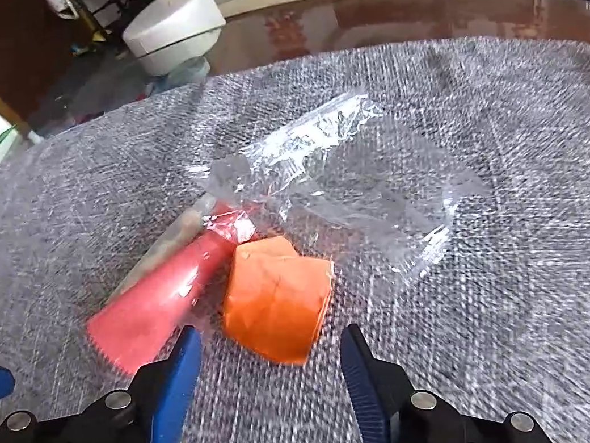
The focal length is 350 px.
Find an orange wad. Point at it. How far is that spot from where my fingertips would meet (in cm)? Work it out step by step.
Where the fingertips would meet: at (270, 345), depth: about 12.9 cm
Orange wad: at (277, 310), depth: about 13.1 cm
Ahead = object depth - fingertip depth = 13.1 - 12.9 = 0.2 cm
Right of the fingertips: about 0.3 cm
Down from the fingertips: about -1.3 cm
Distance = sqrt(ahead^2 + right^2 + down^2) = sqrt(0.2^2 + 0.3^2 + (-1.3)^2) = 1.3 cm
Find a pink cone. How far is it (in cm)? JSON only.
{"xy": [161, 301], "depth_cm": 14.8}
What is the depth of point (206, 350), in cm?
15.8
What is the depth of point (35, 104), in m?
1.559
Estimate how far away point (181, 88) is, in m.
0.277
